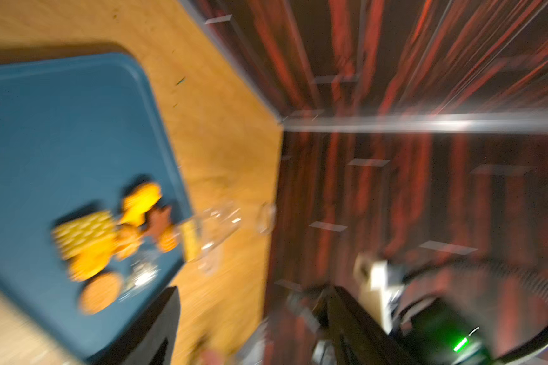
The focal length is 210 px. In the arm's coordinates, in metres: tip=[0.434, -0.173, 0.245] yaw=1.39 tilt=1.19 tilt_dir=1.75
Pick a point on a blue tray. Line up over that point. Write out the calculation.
Blue tray: pixel (51, 131)
Spot straight below the gripper: (7, 226)
Error right in the image: about 0.036 m
Error up in the image: about 0.077 m
Image right, in the arm's axes = (cos(yaw), sin(yaw)) = (cos(1.39), sin(1.39)) = (0.180, 0.984)
Image up, in the arm's axes = (-sin(yaw), cos(yaw)) = (-0.984, 0.180)
Move = error right * image right + error up * image up = 0.036 * (0.180, 0.984) + 0.077 * (-0.984, 0.180) = (-0.069, 0.049) m
Target = tip + move = (0.434, -0.173) + (-0.069, 0.049) = (0.365, -0.124) m
Distance to move = sqrt((-0.069)^2 + 0.049^2) = 0.085 m
Already lined up (within 0.02 m)? 0.085 >= 0.02, so no
